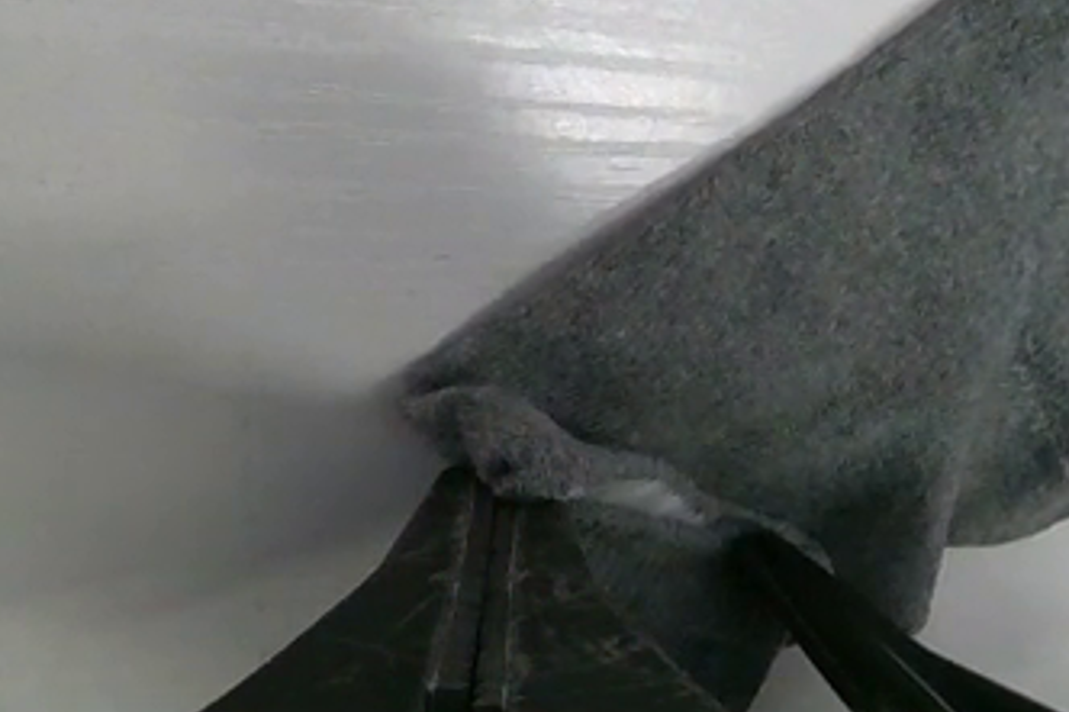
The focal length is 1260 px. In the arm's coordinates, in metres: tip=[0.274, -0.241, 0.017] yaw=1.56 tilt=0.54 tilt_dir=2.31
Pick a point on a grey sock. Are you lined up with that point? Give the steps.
Grey sock: at (922, 310)
Spot straight below the gripper: (481, 468)
Offset right in the picture ≈ 0.059 m
Offset up in the picture ≈ 0.013 m
Picture right, in the arm's axes = (cos(yaw), sin(yaw)) = (cos(1.56), sin(1.56)) = (0.011, 1.000)
Picture up, in the arm's axes = (-sin(yaw), cos(yaw)) = (-1.000, 0.011)
Move = offset right × picture right + offset up × picture up = 0.059 × (0.011, 1.000) + 0.013 × (-1.000, 0.011) = (-0.012, 0.059) m
Goal = tip + move = (0.274, -0.241) + (-0.012, 0.059) = (0.262, -0.182) m
Distance to move = √((-0.012)² + 0.059²) = 0.060 m
Lined up (within 0.02 m)? 0.060 ≥ 0.02, so no
